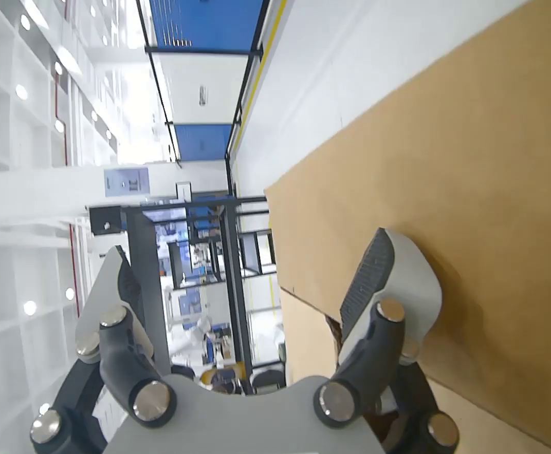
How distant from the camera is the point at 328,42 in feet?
4.881

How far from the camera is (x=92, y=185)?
3.241 m

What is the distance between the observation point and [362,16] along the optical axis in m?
1.187

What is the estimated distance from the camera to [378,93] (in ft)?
3.862

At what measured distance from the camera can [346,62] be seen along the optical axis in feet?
4.475

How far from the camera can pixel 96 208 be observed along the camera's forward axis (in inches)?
128.52

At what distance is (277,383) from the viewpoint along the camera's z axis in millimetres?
423

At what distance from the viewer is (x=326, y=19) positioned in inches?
57.94
